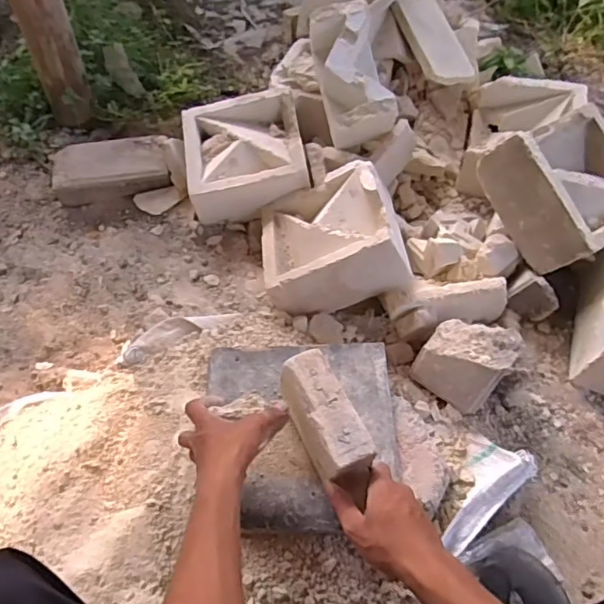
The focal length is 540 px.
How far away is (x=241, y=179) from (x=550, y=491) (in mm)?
640

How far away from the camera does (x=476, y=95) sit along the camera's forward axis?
1.074 meters

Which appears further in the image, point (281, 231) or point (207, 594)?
point (281, 231)

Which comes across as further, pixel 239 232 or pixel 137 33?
pixel 137 33

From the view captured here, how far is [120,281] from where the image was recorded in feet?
2.919

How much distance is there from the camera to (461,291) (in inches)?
30.92

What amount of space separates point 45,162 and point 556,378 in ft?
3.267

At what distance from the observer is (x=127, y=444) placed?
2.272ft

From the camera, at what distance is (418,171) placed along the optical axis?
1010mm

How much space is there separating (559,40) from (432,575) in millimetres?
1175

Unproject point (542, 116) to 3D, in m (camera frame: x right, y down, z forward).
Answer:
(0.436, -0.336, 1.016)

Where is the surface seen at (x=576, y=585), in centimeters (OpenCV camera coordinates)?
(32.8, 34.0, 65.2)

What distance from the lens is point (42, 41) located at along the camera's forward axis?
0.948 meters

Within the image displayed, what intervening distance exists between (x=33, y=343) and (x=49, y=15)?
1.860 feet

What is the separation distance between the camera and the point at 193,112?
96.2cm

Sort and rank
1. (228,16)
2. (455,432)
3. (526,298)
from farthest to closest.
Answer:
(228,16) > (526,298) > (455,432)

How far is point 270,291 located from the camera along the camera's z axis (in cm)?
80.3

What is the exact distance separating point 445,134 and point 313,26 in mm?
322

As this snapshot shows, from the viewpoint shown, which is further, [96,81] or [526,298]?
[96,81]

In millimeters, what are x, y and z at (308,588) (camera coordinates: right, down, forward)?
(8, 329, 607)

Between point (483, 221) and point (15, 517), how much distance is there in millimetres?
851

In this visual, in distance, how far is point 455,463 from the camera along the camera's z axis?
0.725 m

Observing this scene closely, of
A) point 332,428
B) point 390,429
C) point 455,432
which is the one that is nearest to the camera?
point 332,428
